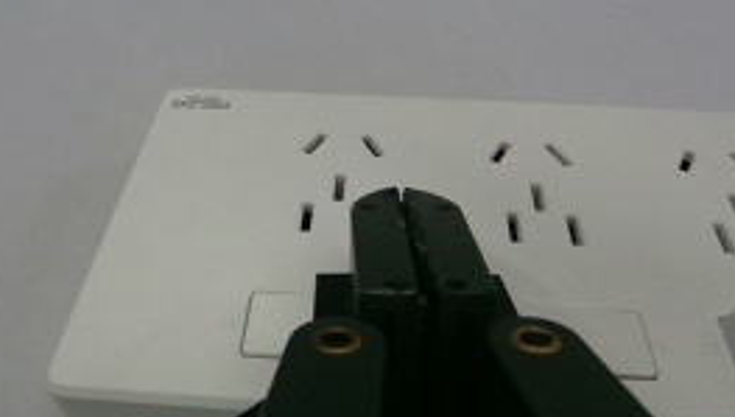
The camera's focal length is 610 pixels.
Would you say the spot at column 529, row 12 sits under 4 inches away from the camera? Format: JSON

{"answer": false}

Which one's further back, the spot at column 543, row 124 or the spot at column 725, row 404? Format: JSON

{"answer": "spot at column 543, row 124"}

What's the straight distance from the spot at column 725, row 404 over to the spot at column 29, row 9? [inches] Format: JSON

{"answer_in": 9.9}

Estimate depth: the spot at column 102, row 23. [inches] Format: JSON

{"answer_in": 8.7}

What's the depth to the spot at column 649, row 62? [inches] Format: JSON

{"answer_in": 8.4}

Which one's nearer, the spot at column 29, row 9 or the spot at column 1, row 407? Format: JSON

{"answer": "spot at column 1, row 407"}

